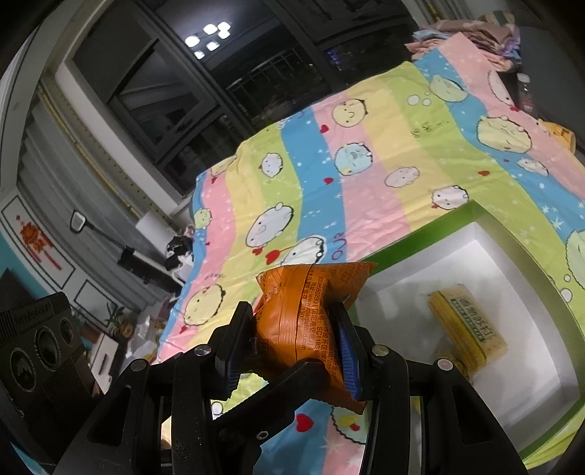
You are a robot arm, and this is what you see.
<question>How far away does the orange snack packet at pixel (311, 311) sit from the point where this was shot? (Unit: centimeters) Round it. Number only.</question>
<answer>9</answer>
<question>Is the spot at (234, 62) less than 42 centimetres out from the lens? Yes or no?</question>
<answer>No.</answer>
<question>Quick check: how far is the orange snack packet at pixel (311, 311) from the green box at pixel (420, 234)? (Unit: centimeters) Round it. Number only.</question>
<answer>21</answer>
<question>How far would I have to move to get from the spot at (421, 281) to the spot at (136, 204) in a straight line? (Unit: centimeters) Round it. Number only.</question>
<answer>161</answer>
